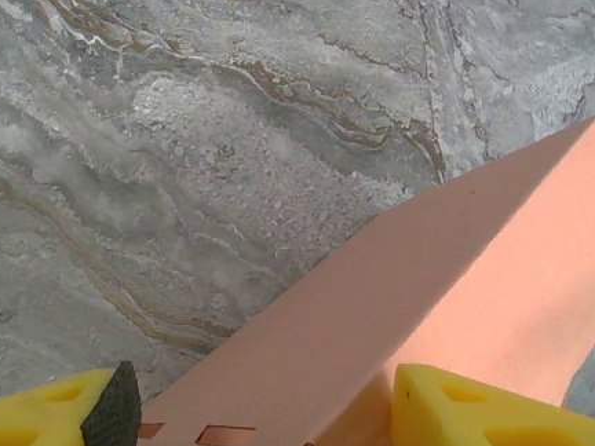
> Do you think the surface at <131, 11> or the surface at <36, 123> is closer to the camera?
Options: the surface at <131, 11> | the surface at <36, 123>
the surface at <36, 123>
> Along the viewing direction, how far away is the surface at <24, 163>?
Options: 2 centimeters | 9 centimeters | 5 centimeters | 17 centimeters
17 centimeters
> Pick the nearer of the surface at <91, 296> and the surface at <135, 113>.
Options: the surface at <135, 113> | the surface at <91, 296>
the surface at <91, 296>
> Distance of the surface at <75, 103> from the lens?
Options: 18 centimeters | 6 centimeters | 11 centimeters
18 centimeters
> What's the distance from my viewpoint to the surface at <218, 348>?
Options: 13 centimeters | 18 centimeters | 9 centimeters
18 centimeters
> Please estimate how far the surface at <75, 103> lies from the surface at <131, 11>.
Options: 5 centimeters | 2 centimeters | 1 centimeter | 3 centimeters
5 centimeters
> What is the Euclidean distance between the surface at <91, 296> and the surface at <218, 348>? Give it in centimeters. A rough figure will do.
5 centimeters
